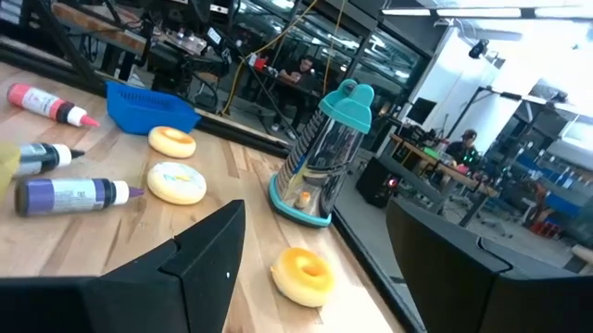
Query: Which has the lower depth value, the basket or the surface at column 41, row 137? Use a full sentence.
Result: Of the basket and the surface at column 41, row 137, nearest the camera position is the surface at column 41, row 137.
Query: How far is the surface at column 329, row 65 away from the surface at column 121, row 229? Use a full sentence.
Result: The segment joining the surface at column 329, row 65 and the surface at column 121, row 229 has a length of 4.5 m.
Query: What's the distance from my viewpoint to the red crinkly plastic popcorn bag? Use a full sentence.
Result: This photo doesn't show any red crinkly plastic popcorn bag.
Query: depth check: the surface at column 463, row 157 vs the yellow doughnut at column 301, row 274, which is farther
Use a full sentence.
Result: In terms of distance to the camera, between the surface at column 463, row 157 and the yellow doughnut at column 301, row 274 the larger belongs to the surface at column 463, row 157.
